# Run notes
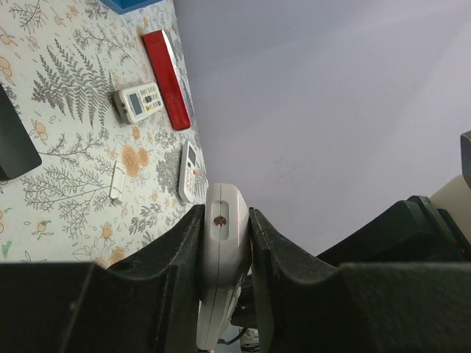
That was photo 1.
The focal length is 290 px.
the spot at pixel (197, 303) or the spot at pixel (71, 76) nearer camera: spot at pixel (197, 303)
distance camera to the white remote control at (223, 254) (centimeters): 11
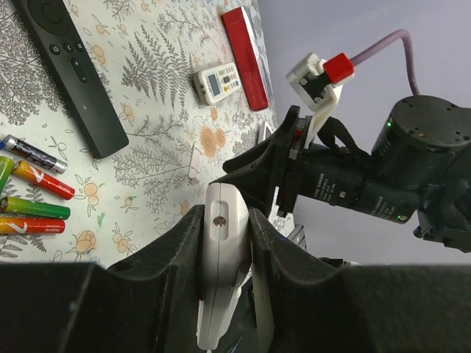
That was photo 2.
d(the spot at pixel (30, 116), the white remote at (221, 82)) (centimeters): 29
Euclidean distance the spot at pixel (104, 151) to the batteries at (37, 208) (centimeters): 7
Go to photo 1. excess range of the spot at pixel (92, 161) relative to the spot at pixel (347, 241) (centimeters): 15
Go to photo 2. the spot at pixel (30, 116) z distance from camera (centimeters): 21
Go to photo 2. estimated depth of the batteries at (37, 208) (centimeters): 20
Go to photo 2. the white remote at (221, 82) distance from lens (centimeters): 44
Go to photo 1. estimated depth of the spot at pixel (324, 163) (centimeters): 77
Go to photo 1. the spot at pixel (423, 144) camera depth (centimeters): 71
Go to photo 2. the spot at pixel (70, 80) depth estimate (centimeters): 23
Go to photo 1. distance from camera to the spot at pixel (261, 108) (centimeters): 79
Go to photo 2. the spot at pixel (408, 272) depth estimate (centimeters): 3
